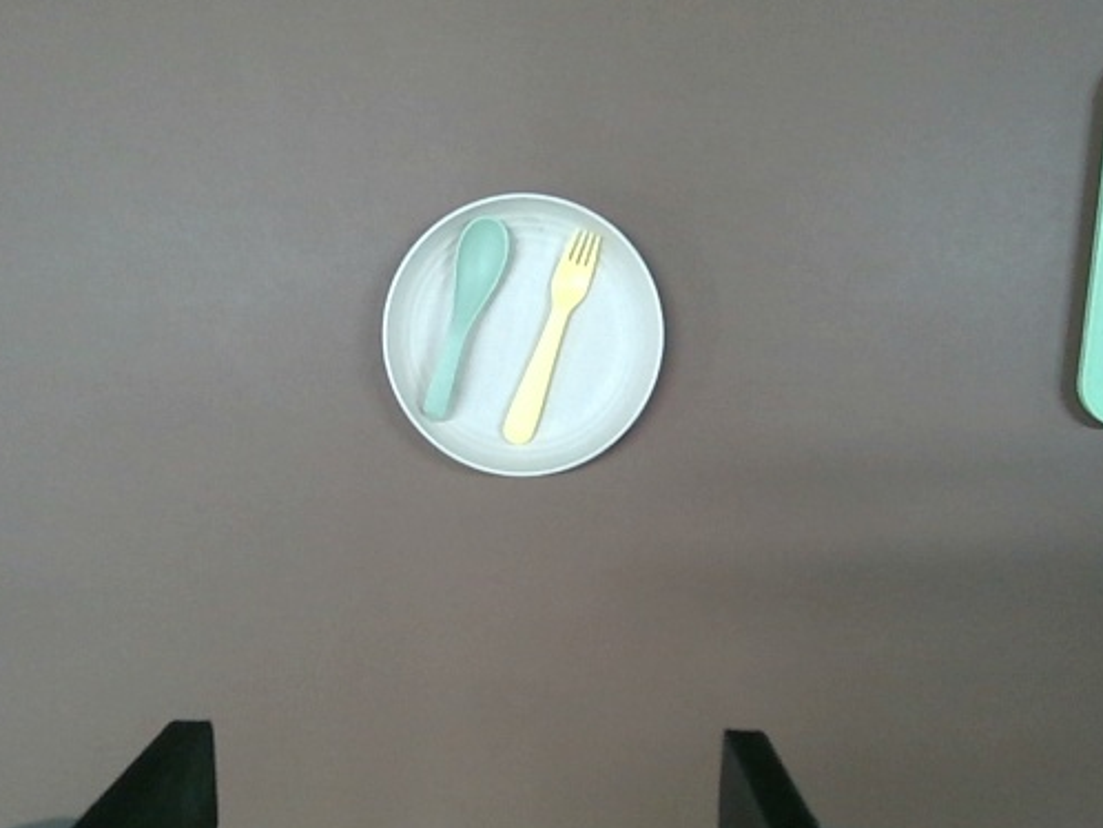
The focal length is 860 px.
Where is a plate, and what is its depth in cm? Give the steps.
Pixel: (612, 355)
Edges: (523, 193), (523, 474)
Apparent span = 474 - 193 = 281 px
True span ≈ 20.2 cm
Distance from the camera = focal length * true span / apparent span = 860 * 20.2 / 281 = 61.8 cm
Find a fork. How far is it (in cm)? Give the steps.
Pixel: (572, 277)
Edges: (517, 443), (588, 230)
Apparent span = sqrt((588 - 517)^2 + (443 - 230)^2) = 225 px
True span ≈ 16.1 cm
Distance from the camera = focal length * true span / apparent span = 860 * 16.1 / 225 = 61.5 cm
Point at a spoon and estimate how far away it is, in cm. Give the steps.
Pixel: (483, 246)
Edges: (447, 417), (490, 218)
Apparent span = sqrt((490 - 447)^2 + (417 - 218)^2) = 204 px
True span ≈ 14.7 cm
Distance from the camera = focal length * true span / apparent span = 860 * 14.7 / 204 = 62.0 cm
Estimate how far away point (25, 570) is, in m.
0.668
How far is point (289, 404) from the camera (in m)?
0.646
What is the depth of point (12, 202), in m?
0.633
